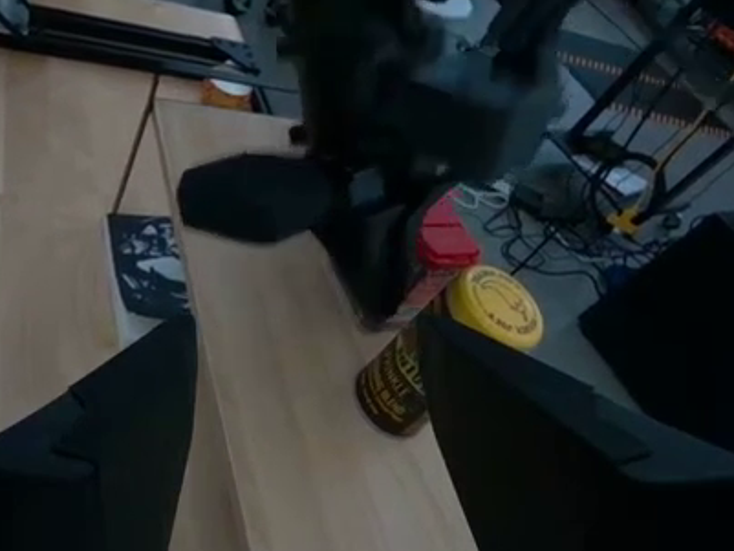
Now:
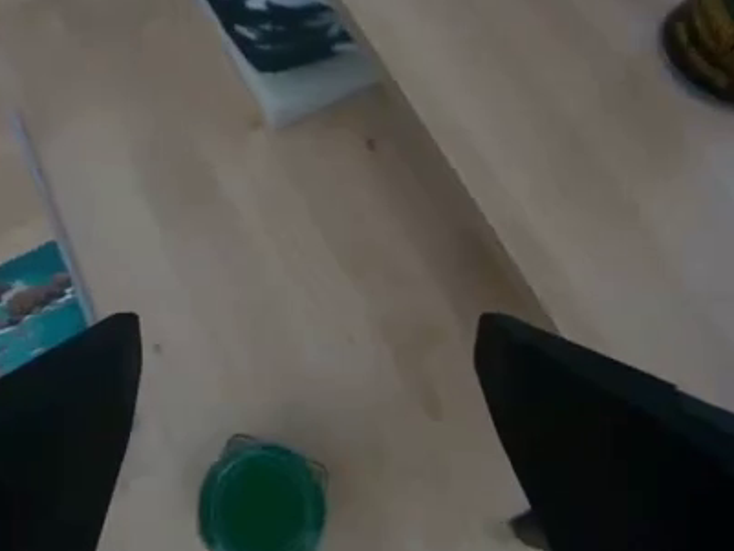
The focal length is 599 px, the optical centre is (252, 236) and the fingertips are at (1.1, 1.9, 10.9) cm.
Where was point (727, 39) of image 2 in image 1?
[377, 387]
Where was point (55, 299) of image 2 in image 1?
out of view
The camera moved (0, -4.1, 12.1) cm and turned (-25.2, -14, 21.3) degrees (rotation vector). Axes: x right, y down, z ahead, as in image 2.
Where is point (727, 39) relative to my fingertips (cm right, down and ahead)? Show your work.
In image 1: (377, 387)
Lens distortion: small
With the camera's turn undone = (377, 387) rotated by (25.2, 14, -21.3) degrees = (542, 34)
Shift in x = 542 - 727 = -185 px
Pixels from centre = 542 - 252 = 290 px
Depth = (focal length * move right - pixels from centre * move ahead) / shift = (599 * 0 - 290 * 12.1) / (-185) = (0 - 3509) / (-185) = -3509 / (-185) = 19.0 cm
Right of the camera: about 15.3 cm
Down from the camera: about -6.4 cm
From the fingertips = (right, down, depth) - fingertips = (15.3, -6.4, 19.0) - (1.1, 1.9, 10.9) = (14.2, -8.3, 8.1) cm
Between the fingers? no
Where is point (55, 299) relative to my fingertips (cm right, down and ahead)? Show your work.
In image 1: out of view, so can't triangulate
Depth by eye: about 32.4 cm
Right of the camera = (x - centre x) * depth / focal length = (55 - 252) * 32.4 / 599 = -10.7 cm
Down from the camera = (y - centre y) * depth / focal length = (299 - 236) * 32.4 / 599 = 3.4 cm
From the fingertips = (right, down, depth) - fingertips = (-10.7, 3.4, 32.4) - (1.1, 1.9, 10.9) = (-11.8, 1.5, 21.5) cm
Between the fingers? no
